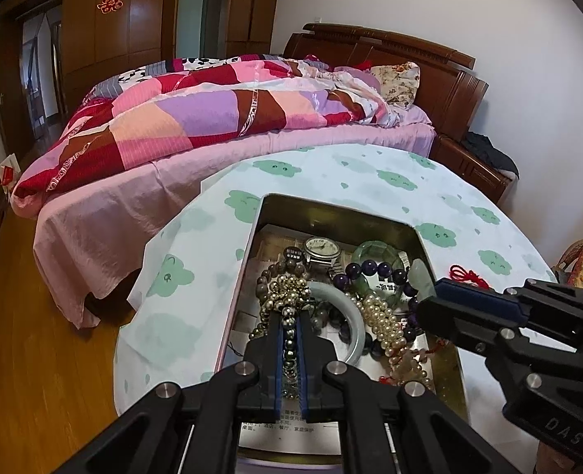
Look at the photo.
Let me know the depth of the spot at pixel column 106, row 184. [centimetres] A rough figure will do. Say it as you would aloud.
Fifty-two centimetres.

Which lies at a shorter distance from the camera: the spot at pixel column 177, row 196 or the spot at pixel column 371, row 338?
The spot at pixel column 371, row 338.

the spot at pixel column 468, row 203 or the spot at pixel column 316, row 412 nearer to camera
The spot at pixel column 316, row 412.

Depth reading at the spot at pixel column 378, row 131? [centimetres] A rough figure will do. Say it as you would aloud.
One hundred seven centimetres.

